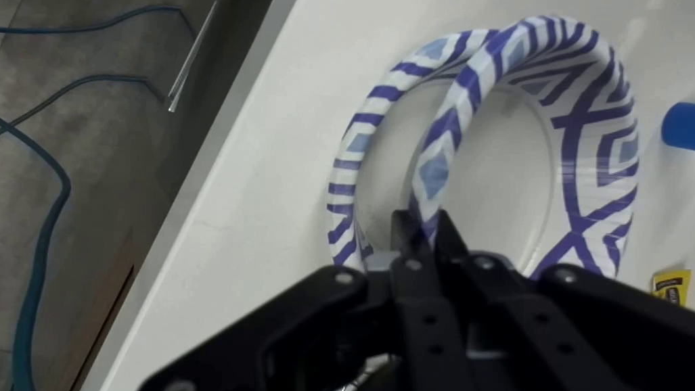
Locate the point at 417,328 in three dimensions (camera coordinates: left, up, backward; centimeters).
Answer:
(-1.3, -2.5, -9.6)

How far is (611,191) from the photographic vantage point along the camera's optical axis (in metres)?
0.242

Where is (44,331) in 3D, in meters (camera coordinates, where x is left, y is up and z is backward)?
(0.628, -0.282, -1.020)

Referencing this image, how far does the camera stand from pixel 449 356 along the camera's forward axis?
0.289 feet

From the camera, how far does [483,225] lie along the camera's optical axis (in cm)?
28.2

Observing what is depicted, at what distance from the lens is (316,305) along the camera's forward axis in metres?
0.110

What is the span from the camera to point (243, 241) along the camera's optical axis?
241mm

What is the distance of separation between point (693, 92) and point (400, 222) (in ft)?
0.972

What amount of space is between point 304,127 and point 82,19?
2.771 feet

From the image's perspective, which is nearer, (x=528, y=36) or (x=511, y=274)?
(x=511, y=274)

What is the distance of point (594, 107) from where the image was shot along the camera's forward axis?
22.8 centimetres

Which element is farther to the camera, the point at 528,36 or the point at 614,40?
the point at 614,40

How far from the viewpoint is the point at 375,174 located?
24.7 centimetres

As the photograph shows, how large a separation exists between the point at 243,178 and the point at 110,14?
33.05 inches

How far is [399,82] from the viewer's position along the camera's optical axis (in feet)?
0.657

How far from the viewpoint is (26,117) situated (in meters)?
0.888

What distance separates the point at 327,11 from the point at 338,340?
15.8 centimetres

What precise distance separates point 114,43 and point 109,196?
0.993 feet

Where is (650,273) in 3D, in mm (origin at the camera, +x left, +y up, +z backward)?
(-230, -59, -385)

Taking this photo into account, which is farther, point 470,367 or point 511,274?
point 511,274

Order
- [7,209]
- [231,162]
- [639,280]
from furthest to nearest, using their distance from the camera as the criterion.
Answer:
[7,209], [639,280], [231,162]

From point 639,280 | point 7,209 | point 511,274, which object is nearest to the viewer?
point 511,274

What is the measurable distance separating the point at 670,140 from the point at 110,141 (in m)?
0.932
